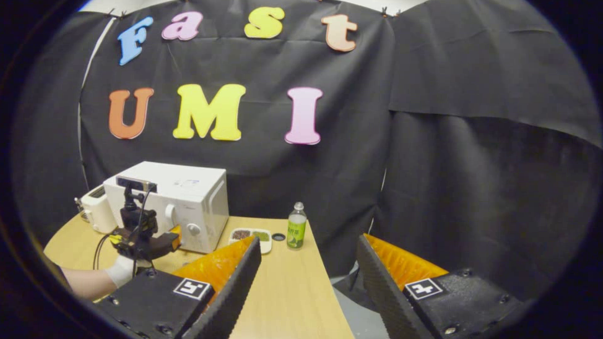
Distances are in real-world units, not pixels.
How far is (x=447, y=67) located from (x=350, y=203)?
2.842 feet

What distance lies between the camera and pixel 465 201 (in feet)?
1.65

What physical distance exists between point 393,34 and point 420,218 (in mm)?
1046

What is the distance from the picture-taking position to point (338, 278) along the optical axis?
1237 millimetres

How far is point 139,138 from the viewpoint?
768 mm

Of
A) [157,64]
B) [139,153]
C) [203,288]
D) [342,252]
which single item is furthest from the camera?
[342,252]

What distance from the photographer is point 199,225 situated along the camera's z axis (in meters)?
0.52

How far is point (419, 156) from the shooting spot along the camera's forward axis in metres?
0.72

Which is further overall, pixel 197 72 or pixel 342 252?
pixel 342 252

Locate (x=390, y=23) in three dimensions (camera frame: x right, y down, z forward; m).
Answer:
(0.499, -0.920, 0.720)

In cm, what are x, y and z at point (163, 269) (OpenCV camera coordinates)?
(-43.1, 36.3, 43.0)

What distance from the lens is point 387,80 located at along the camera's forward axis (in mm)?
815

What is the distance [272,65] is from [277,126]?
34.8 centimetres

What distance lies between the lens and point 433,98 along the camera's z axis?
60.3 cm

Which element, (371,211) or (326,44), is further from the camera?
(371,211)

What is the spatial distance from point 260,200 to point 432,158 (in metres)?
0.82

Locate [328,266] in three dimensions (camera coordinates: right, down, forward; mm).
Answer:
(180, 747, 1176)

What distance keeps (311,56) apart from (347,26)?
295 millimetres

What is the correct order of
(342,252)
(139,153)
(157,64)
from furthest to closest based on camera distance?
(342,252), (139,153), (157,64)

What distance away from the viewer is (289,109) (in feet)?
2.86

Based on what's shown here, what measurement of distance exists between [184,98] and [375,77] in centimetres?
95.2

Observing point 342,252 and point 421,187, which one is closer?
point 421,187

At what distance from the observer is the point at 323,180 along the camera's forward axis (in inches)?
37.96
